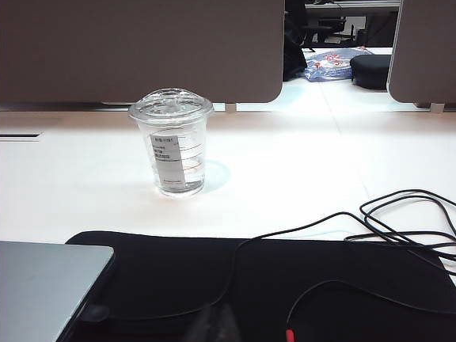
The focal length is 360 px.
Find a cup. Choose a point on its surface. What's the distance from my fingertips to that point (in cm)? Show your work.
Where the fingertips would meet: pixel (218, 320), depth ~ 9.6 cm
Cup: pixel (169, 115), depth ~ 39.6 cm
Ahead = object depth - fingertip depth = 39.6 - 9.6 = 30.0 cm
Right of the fingertips ~ -8.2 cm
Down from the fingertips ~ -10.8 cm
Distance = sqrt(ahead**2 + right**2 + down**2) = sqrt(30.0**2 + (-8.2)**2 + (-10.8)**2) = 32.9 cm
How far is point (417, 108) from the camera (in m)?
0.749
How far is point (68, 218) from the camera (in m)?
0.413
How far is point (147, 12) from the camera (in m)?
0.640
